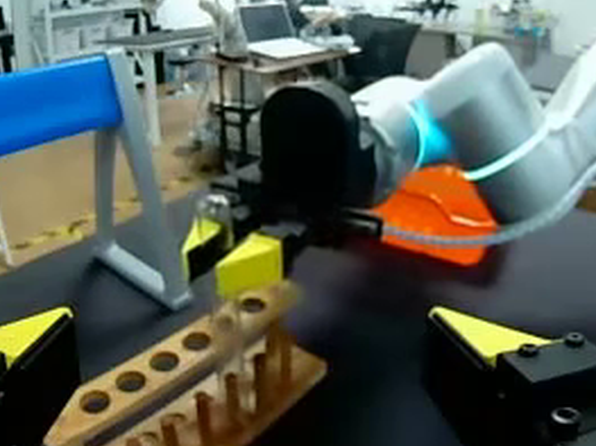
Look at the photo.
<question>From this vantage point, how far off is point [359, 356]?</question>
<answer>I'd say 17.8 inches.</answer>
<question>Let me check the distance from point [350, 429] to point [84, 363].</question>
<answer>9.9 inches</answer>
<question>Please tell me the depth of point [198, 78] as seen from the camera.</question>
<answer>The depth is 196.4 inches.</answer>
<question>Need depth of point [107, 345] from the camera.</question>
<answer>Somewhere near 17.7 inches.</answer>
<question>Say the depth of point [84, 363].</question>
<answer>Roughly 16.6 inches from the viewpoint.</answer>
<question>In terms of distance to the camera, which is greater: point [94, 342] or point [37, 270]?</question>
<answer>Point [37, 270].</answer>
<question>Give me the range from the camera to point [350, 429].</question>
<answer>14.8 inches, roughly.</answer>
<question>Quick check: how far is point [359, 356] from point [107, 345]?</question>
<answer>It's about 9.7 inches.</answer>
